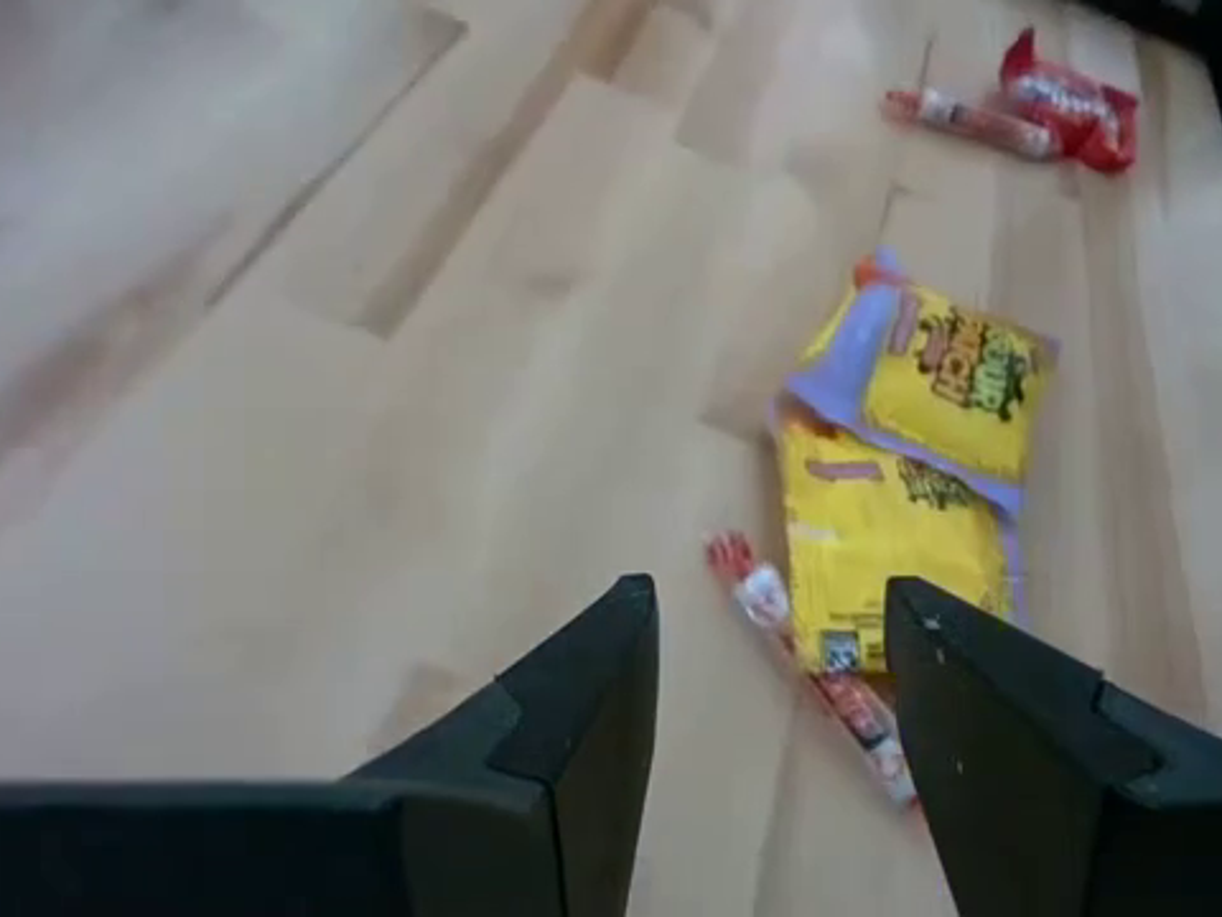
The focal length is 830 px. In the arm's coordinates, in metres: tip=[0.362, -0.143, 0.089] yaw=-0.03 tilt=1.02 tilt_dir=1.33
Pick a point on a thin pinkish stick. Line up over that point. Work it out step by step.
Thin pinkish stick: pixel (808, 668)
Where the gripper would land: (612, 786)
Gap right in the image ≈ 0.044 m
Gap up in the image ≈ 0.029 m
Image right, in the arm's axes = (cos(yaw), sin(yaw)) = (cos(-0.03), sin(-0.03)) = (1.000, -0.030)
Image up, in the arm's axes = (-sin(yaw), cos(yaw)) = (0.030, 1.000)
Move = gap right * image right + gap up * image up = 0.044 * (1.000, -0.030) + 0.029 * (0.030, 1.000) = (0.045, 0.028) m
Target = tip + move = (0.362, -0.143) + (0.045, 0.028) = (0.407, -0.115) m
Length of the move = sqrt(0.045^2 + 0.028^2) = 0.053 m
Already lined up (within 0.02 m)? 0.053 >= 0.02, so no
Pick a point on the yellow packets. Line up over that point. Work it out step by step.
Yellow packets: pixel (897, 485)
Where the gripper would land: (612, 786)
Gap right in the image ≈ 0.072 m
Gap up in the image ≈ 0.084 m
Image right, in the arm's axes = (cos(yaw), sin(yaw)) = (cos(-0.03), sin(-0.03)) = (1.000, -0.030)
Image up, in the arm's axes = (-sin(yaw), cos(yaw)) = (0.030, 1.000)
Move = gap right * image right + gap up * image up = 0.072 * (1.000, -0.030) + 0.084 * (0.030, 1.000) = (0.075, 0.082) m
Target = tip + move = (0.362, -0.143) + (0.075, 0.082) = (0.437, -0.061) m
Length of the move = sqrt(0.075^2 + 0.082^2) = 0.111 m
Already lined up (within 0.02 m)? 0.111 >= 0.02, so no
